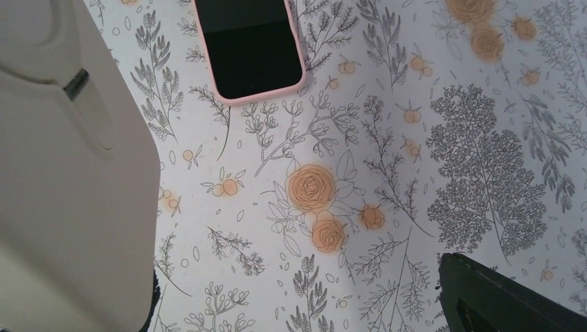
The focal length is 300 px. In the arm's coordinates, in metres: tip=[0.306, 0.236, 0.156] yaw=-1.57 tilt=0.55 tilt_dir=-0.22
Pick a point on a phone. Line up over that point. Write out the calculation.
Phone: pixel (249, 44)
Spot straight below the gripper: (279, 228)
Offset right in the picture ≈ -0.025 m
Offset up in the picture ≈ 0.145 m
Picture right, in the arm's axes = (cos(yaw), sin(yaw)) = (cos(-1.57), sin(-1.57)) = (0.001, -1.000)
Picture up, in the arm's axes = (-sin(yaw), cos(yaw)) = (1.000, 0.001)
Move = offset right × picture right + offset up × picture up = -0.025 × (0.001, -1.000) + 0.145 × (1.000, 0.001) = (0.145, 0.025) m
Target = tip + move = (0.306, 0.236) + (0.145, 0.025) = (0.451, 0.261) m
Distance to move = √(0.145² + 0.025²) = 0.147 m
Lined up before moving (within 0.02 m)? 0.147 ≥ 0.02, so no
